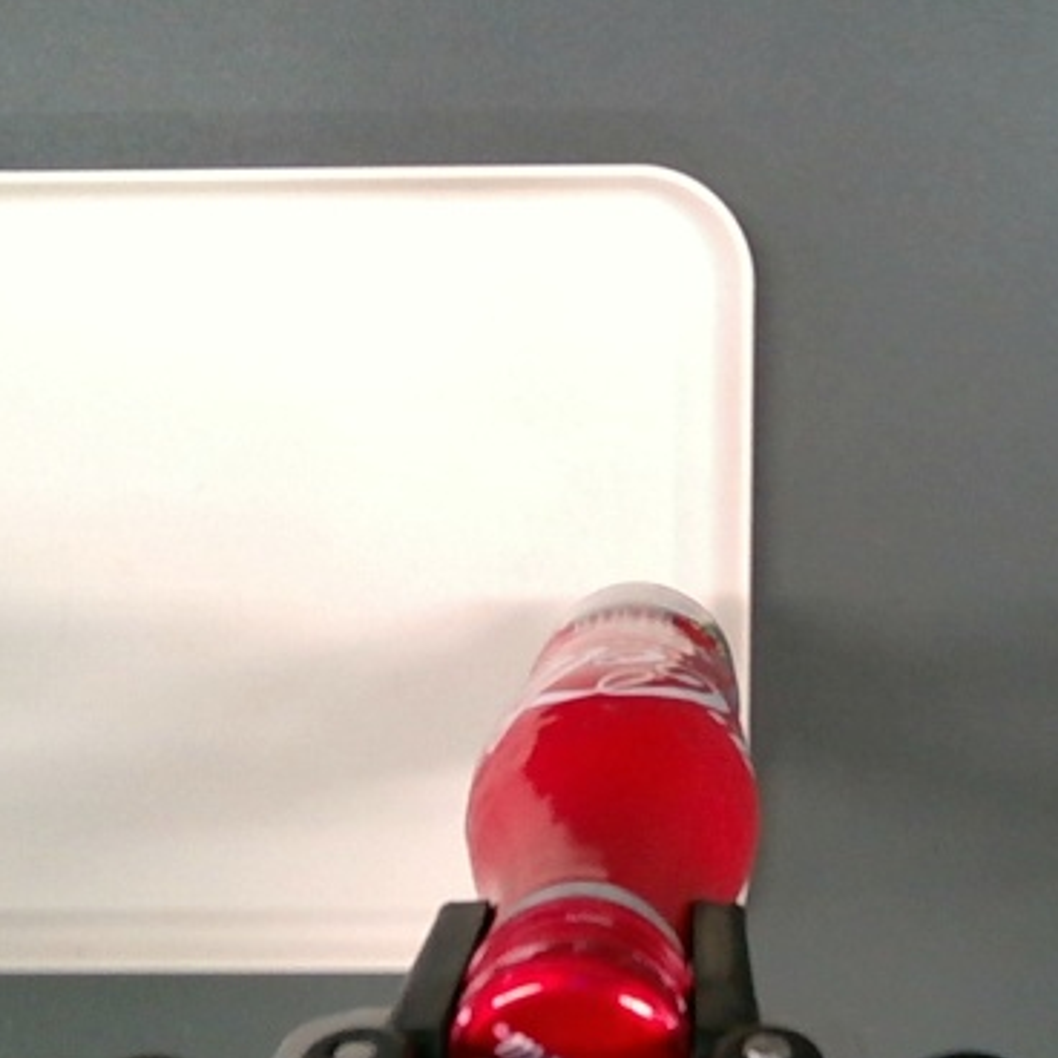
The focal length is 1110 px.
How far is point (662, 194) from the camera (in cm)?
34.0
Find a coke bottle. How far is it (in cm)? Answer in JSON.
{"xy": [610, 812], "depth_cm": 16.6}
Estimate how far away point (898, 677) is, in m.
0.377
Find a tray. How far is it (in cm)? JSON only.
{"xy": [162, 510], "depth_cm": 35.9}
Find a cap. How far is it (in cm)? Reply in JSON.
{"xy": [570, 1027], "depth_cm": 12.3}
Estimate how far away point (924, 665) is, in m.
0.376
